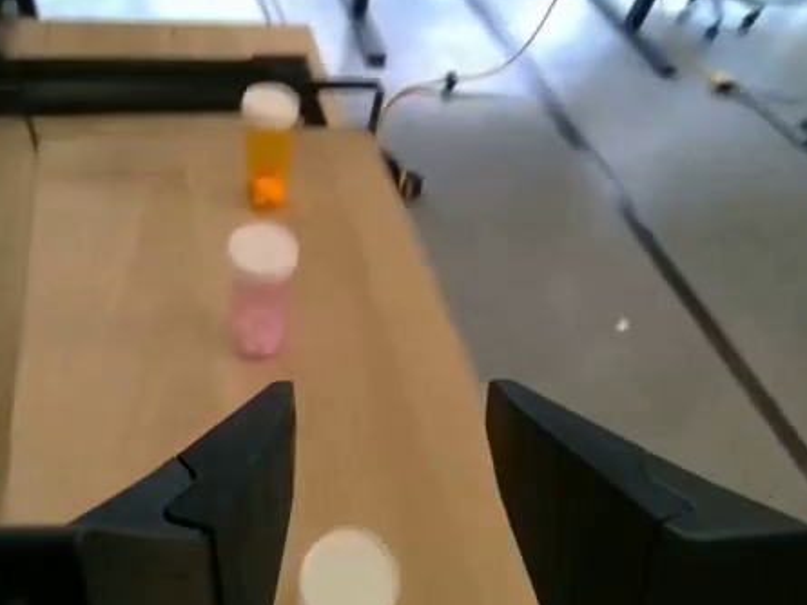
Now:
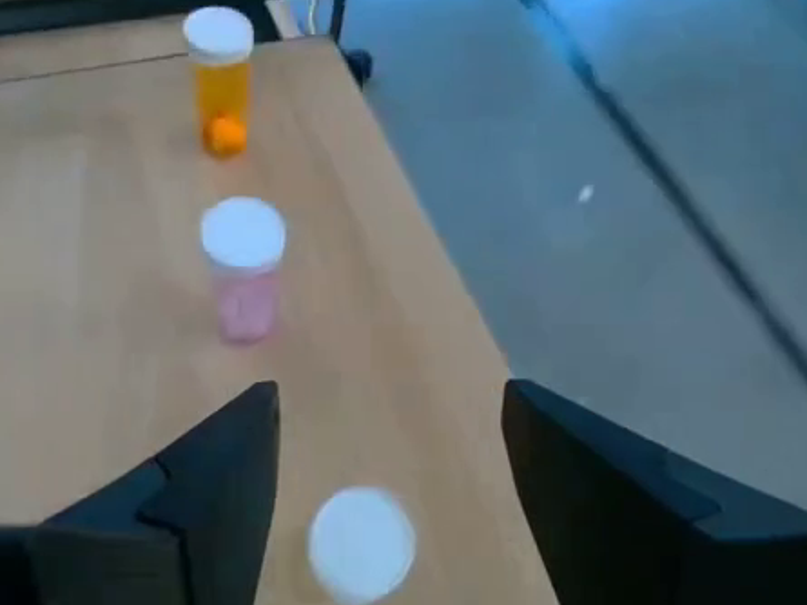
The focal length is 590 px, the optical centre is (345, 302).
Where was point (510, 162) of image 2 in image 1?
[551, 289]
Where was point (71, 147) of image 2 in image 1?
[138, 189]
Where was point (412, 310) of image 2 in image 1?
[409, 355]
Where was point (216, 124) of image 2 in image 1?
[259, 181]
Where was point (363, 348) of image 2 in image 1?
[360, 381]
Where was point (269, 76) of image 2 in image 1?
[312, 154]
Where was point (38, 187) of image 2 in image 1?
[105, 216]
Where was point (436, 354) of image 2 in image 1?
[426, 395]
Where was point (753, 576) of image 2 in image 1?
on the gripper
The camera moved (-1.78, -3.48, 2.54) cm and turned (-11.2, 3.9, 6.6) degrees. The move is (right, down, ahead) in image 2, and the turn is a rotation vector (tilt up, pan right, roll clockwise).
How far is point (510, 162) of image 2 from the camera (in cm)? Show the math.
Match in image 1: (551, 289)
Lens distortion: small
With the camera's turn undone = (551, 289) rotated by (11.2, -3.9, -6.6) degrees = (502, 152)
Disparity in y = 152 - 162 = -10 px
Pixels from centre = 152 - 302 = -150 px
Depth = (focal length * move down - pixels from centre * move ahead) / disparity = (590 * (-3.48) - (-150) * 2.54) / (-10) = (-2053.2 - (-381)) / (-10) = -1672.2 / (-10) = 167.2 cm
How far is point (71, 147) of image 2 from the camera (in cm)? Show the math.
Match in image 1: (138, 189)
Lens distortion: small
With the camera's turn undone = (138, 189) rotated by (11.2, -3.9, -6.6) degrees = (59, 88)
Disparity in y = 88 - 147 = -59 px
Pixels from centre = 88 - 302 = -214 px
Depth = (focal length * move down - pixels from centre * move ahead) / disparity = (590 * (-3.48) - (-214) * 2.54) / (-59) = (-2053.2 - (-543.56)) / (-59) = -1509.64 / (-59) = 25.6 cm
